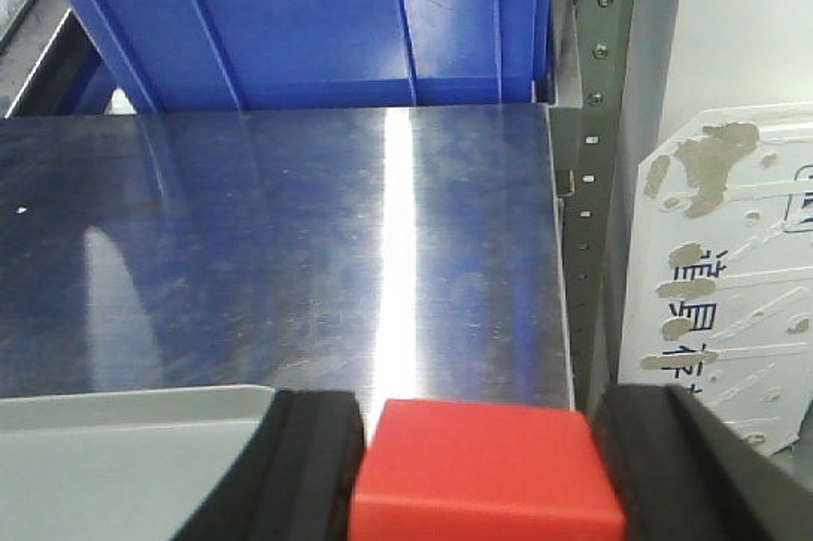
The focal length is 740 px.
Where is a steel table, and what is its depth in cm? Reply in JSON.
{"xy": [297, 248], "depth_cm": 45.6}
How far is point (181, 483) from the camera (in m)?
0.338
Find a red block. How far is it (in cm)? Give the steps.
Position in the image: (487, 517)
Edges: (351, 510), (621, 510)
Apparent span = 621 - 351 = 270 px
Real span: about 3.2 cm
Distance from the camera = focal length * real span / apparent span = 740 * 3.2 / 270 = 8.8 cm
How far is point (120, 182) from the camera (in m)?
0.514
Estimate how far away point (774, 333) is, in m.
1.034
